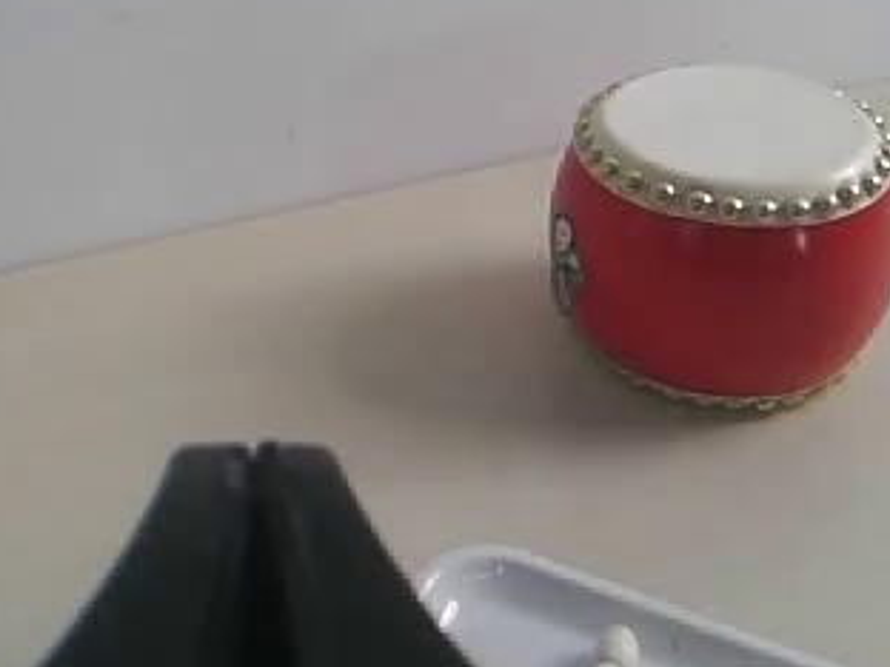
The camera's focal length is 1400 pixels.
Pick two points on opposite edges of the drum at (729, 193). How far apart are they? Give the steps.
Physical size ≈ 14.5 cm
Opposite edges: (711, 402), (741, 67)
Size in the image = √((741 - 711)² + (402 - 67)²) = 336 px
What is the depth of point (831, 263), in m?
0.535
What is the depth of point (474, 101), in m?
0.743
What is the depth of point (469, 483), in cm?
55.2
